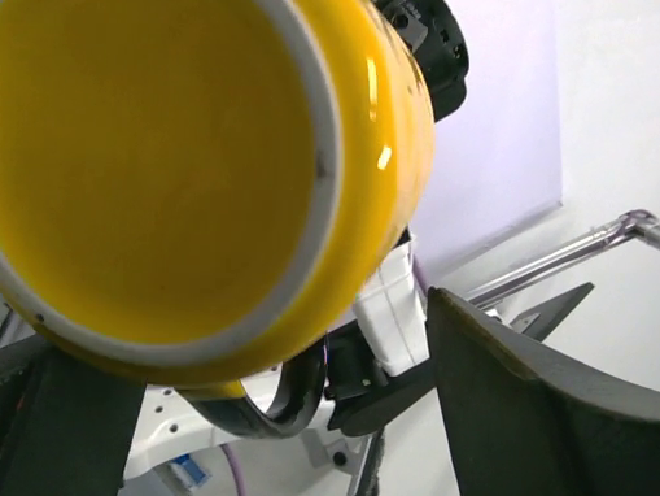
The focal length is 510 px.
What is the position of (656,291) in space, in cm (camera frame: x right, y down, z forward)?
(67.9, 9.0, 107.2)

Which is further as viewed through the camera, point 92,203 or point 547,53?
point 547,53

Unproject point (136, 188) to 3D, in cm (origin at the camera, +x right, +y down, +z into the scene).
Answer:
(-3.2, -1.0, 8.2)

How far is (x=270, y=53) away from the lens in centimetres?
6.9

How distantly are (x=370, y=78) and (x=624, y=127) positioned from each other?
40.07 inches

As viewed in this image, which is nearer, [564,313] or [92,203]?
[92,203]

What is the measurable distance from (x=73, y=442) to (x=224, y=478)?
1015mm

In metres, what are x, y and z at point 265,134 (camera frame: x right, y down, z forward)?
(-0.010, -0.017, 0.074)

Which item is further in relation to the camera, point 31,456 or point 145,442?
point 145,442

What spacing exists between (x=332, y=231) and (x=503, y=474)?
0.06 meters

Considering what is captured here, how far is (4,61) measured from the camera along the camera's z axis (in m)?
0.08

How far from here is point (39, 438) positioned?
0.09 meters

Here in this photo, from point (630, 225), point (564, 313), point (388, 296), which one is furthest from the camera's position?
point (630, 225)

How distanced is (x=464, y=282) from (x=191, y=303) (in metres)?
0.91

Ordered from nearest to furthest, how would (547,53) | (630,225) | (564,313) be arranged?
(564,313), (547,53), (630,225)

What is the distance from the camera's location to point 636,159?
0.96 metres

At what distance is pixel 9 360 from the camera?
8.6 centimetres

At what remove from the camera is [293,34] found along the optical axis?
0.218 feet

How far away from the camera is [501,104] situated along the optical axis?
79.5 centimetres

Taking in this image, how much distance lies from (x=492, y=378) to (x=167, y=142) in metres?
0.07

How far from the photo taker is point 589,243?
2.809 feet

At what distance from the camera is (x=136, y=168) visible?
0.08 m

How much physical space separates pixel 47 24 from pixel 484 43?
75.6cm
